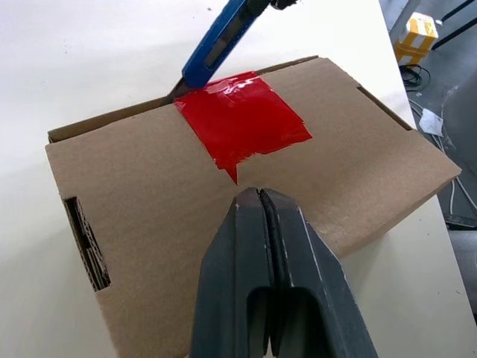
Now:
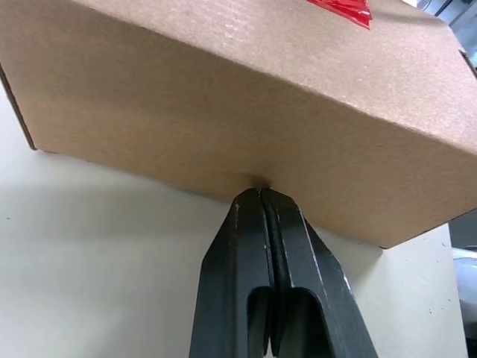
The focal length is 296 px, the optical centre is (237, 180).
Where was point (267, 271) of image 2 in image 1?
on the gripper
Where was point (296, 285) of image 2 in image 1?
on the gripper
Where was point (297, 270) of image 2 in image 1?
on the gripper
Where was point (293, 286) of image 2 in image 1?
on the gripper
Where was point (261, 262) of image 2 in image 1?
on the gripper
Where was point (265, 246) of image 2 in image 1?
on the gripper
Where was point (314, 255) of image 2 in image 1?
on the gripper
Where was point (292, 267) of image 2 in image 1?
on the gripper
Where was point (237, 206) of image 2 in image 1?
on the gripper
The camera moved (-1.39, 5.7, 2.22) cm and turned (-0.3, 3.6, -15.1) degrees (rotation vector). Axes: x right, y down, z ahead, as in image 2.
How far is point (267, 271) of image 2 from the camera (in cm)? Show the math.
Same point in image 1: it moves with the camera, so can't triangulate
Estimated depth ≈ 6.0 cm
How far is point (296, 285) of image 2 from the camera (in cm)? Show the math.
Same point in image 1: it moves with the camera, so can't triangulate
Estimated depth ≈ 5.7 cm
